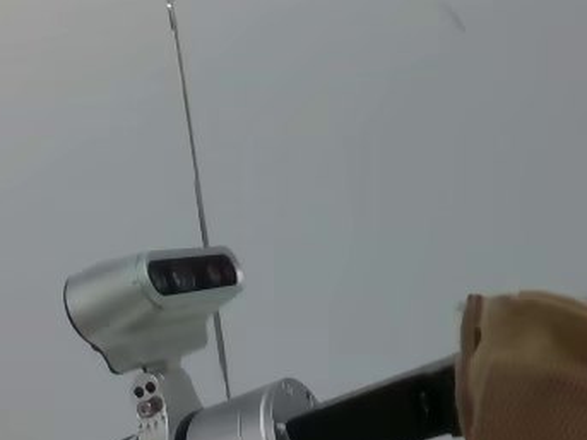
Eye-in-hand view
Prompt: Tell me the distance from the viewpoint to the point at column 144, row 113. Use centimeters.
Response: 81.4

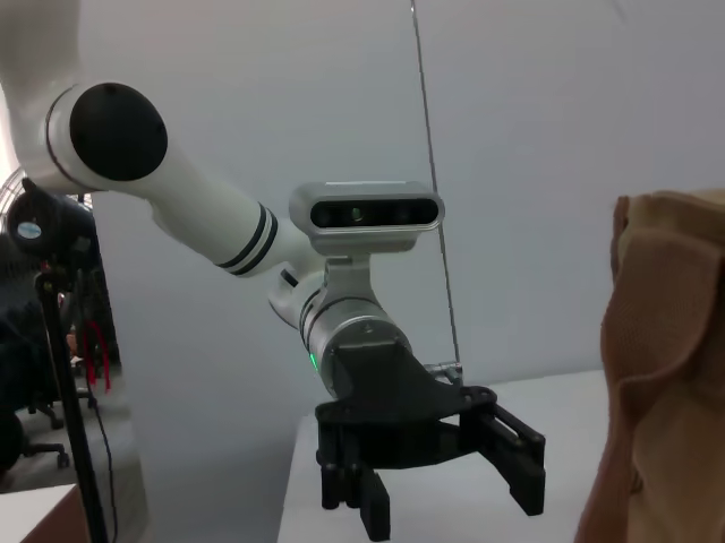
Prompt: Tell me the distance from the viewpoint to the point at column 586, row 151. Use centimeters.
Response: 81.8

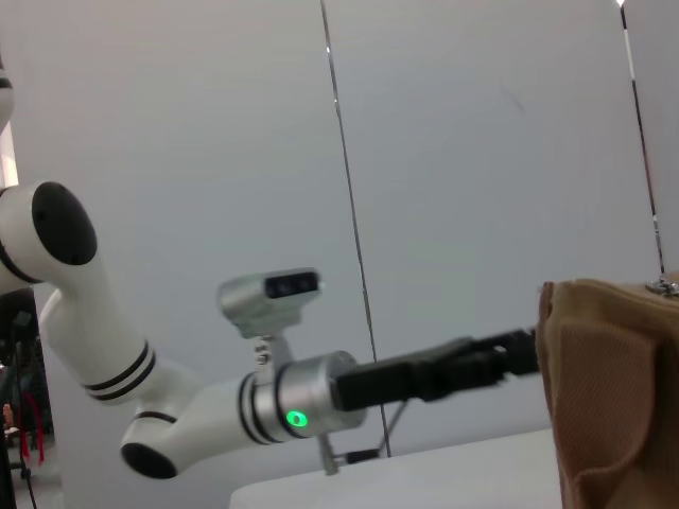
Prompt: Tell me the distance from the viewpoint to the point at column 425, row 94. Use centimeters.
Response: 84.0

